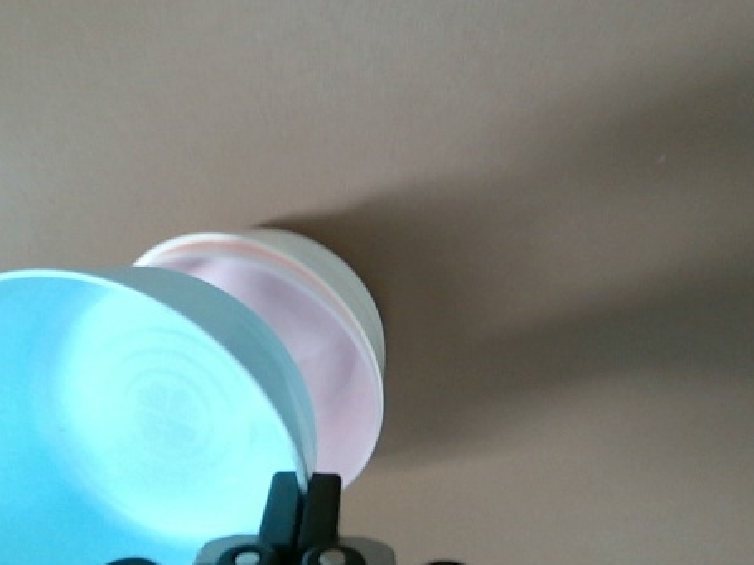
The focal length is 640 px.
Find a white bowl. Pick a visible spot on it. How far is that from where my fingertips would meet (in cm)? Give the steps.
Where the fingertips would meet: pixel (309, 512), depth ≈ 16.4 cm
White bowl: pixel (335, 275), depth ≈ 24.6 cm
Ahead = object depth - fingertip depth = 24.6 - 16.4 = 8.2 cm
Right of the fingertips ≈ 0.4 cm
Down from the fingertips ≈ -6.1 cm
Straight-line distance = sqrt(ahead^2 + right^2 + down^2) = sqrt(8.2^2 + 0.4^2 + (-6.1)^2) = 10.2 cm
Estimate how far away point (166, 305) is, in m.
0.142
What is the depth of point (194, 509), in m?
0.199
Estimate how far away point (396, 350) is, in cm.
27.4
